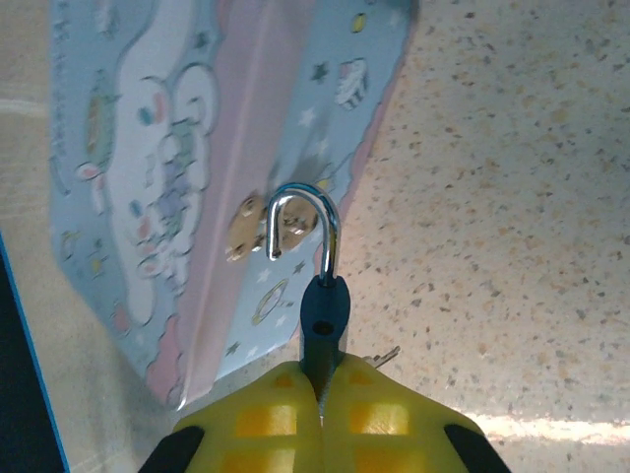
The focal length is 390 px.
<question>Find the distance between the surface at [296, 67] and the surface at [370, 369]. Use meters. Answer in JSON.</question>
<answer>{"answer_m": 0.080}</answer>
<question>What's the camera depth reading for the surface at [370, 369] (meters)? Answer in JSON.</question>
<answer>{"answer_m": 0.085}</answer>
<question>distance from camera to the surface at [290, 366] (meters)? Answer in JSON.</question>
<answer>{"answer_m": 0.087}</answer>
<question>How far is the surface at [88, 193] away from the surface at [290, 366] (meters)? Answer in JSON.</question>
<answer>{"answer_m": 0.131}</answer>
<question>How far is the surface at [172, 81] from me, looking through this camera (meters)? Answer in JSON.</question>
<answer>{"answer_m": 0.113}</answer>
<question>Please tell me the depth of the surface at [88, 193] as seen from the camera. Use meters. Answer in JSON.</question>
<answer>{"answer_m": 0.165}</answer>
<question>The surface at [530, 267] is further than the surface at [296, 67] by how much (meters)? Answer in JSON.</question>
<answer>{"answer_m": 0.026}</answer>
